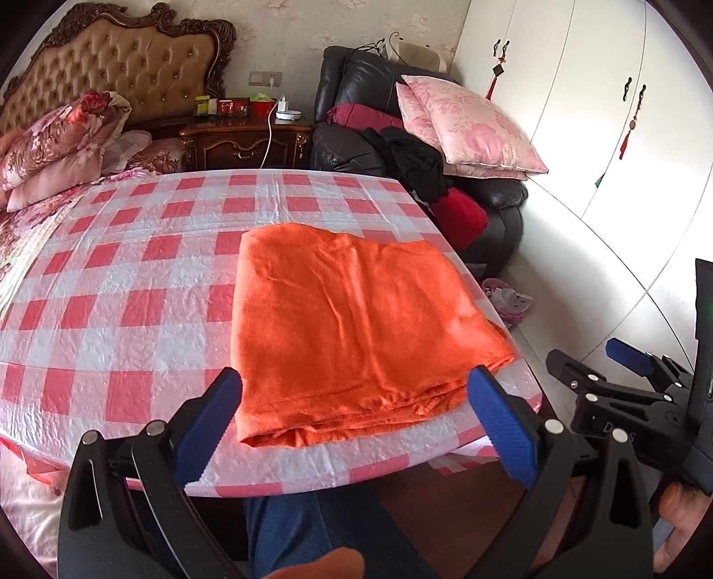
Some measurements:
Measured from the camera, the closer of the surface at column 465, row 343 and the surface at column 329, row 166 is the surface at column 465, row 343.
The difference in camera distance, the checked worktop at pixel column 134, row 276 minus the surface at column 466, row 437, is 3.6 cm.
Seen from the camera, the surface at column 429, row 294 lies at a depth of 31.6 cm.
The surface at column 465, row 343 lies at a distance from the surface at column 466, row 437 of about 9.9 cm.
The estimated distance from the surface at column 308, row 359 to the checked worktop at pixel column 134, row 276 is 26.1 cm.
